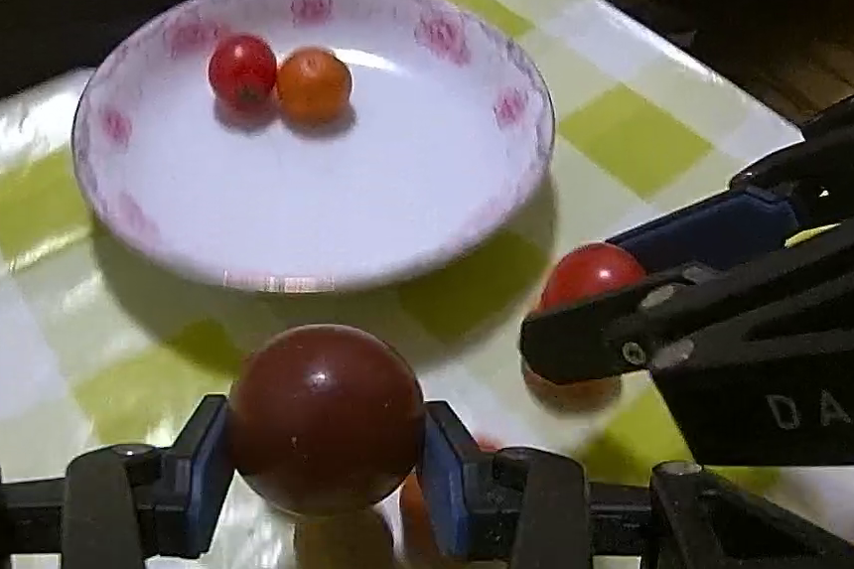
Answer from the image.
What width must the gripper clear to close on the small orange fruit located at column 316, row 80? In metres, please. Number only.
0.030
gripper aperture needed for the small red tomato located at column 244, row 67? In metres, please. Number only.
0.030
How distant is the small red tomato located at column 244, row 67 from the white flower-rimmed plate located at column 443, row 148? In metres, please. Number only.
0.088
